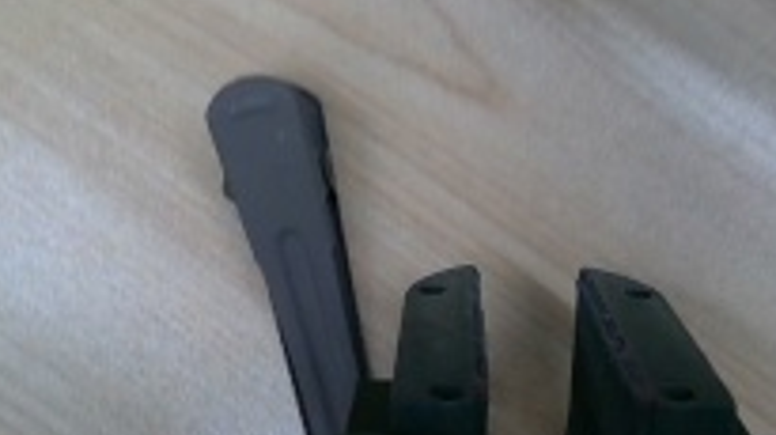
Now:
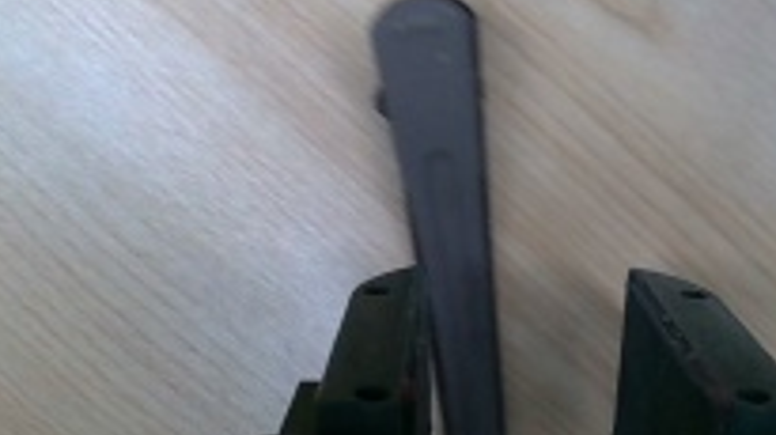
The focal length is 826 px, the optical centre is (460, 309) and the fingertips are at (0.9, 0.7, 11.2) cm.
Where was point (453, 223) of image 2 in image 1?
[313, 303]
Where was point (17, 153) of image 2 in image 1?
out of view
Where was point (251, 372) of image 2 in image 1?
out of view
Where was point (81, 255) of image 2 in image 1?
out of view
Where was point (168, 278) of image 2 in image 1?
[30, 390]
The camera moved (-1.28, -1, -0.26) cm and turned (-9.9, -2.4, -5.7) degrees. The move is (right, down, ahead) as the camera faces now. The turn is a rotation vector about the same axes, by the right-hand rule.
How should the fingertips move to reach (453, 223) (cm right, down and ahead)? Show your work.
Match in image 1: (313, 303)
Lens distortion: small
With the camera's turn undone = (313, 303) rotated by (9.9, 2.4, 5.7) degrees = (355, 146)
Parallax in x = 355 - 453 = -98 px
Pixels from centre = 355 - 460 = -105 px
Depth = (focal length * move right - pixels from centre * move ahead) / parallax = (826 * (-1.28) - (-105) * (-0.26)) / (-98) = (-1057.28 - 27.3) / (-98) = -1084.58 / (-98) = 11.1 cm
Right of the camera = (x - centre x) * depth / focal length = (453 - 460) * 11.1 / 826 = -0.1 cm
Down from the camera = (y - centre y) * depth / focal length = (223 - 309) * 11.1 / 826 = -1.2 cm
From the fingertips = (right, down, depth) - fingertips = (-0.1, -1.2, 11.1) - (0.9, 0.7, 11.2) = (-1.0, -1.9, -0.1) cm
If I closed now, would that point be between the fingertips? maybe
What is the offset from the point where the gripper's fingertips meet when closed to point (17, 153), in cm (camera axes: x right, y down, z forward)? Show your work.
Match in image 1: out of view, so can't triangulate
Estimated depth ~ 11.8 cm
Right of the camera = (x - centre x) * depth / focal length = (17 - 460) * 11.8 / 826 = -6.3 cm
Down from the camera = (y - centre y) * depth / focal length = (153 - 309) * 11.8 / 826 = -2.2 cm
From the fingertips = (right, down, depth) - fingertips = (-6.3, -2.2, 11.8) - (0.9, 0.7, 11.2) = (-7.2, -2.9, 0.6) cm
If I closed now, would that point be between the fingertips? no
